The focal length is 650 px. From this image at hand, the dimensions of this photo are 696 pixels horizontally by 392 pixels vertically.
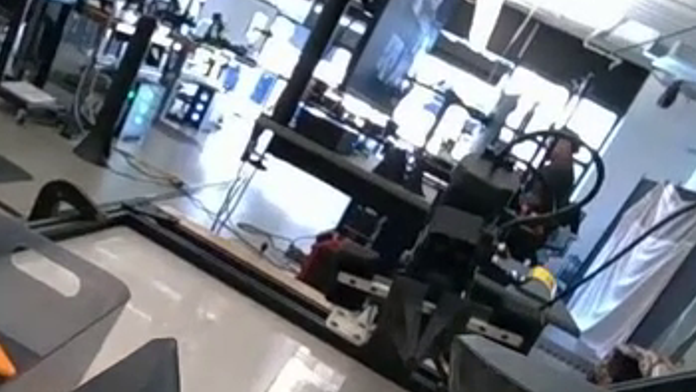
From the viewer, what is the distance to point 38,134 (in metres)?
4.208

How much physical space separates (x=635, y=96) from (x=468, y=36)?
1.346 metres

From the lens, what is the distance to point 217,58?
491.6 cm

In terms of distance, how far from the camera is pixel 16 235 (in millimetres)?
427

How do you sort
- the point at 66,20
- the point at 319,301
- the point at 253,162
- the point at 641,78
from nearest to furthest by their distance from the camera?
the point at 319,301, the point at 253,162, the point at 66,20, the point at 641,78

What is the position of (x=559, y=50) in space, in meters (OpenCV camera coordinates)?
(1.559, -1.074, 5.269)

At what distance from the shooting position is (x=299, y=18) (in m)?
4.903

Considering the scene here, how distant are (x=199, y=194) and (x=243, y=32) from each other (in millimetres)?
1332

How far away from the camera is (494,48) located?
5.265 m

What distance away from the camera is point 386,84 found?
5.235 feet

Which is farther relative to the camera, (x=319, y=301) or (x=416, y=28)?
(x=416, y=28)

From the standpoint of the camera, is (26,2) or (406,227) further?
(26,2)

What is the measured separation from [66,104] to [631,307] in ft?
13.796

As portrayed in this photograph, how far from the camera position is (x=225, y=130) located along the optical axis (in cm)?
507.1

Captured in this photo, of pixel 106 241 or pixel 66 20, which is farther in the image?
pixel 66 20

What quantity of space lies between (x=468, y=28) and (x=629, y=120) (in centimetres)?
141.9

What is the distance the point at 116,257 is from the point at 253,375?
21.4 centimetres

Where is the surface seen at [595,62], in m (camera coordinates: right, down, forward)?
(1.823, -0.981, 5.283)

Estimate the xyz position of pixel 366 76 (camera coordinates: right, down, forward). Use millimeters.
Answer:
(33, -255, 1450)

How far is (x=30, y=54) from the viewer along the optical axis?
4427 millimetres

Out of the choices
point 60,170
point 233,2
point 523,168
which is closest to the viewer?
point 523,168

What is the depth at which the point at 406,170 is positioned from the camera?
4.914ft

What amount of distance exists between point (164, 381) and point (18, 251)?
1.325 ft
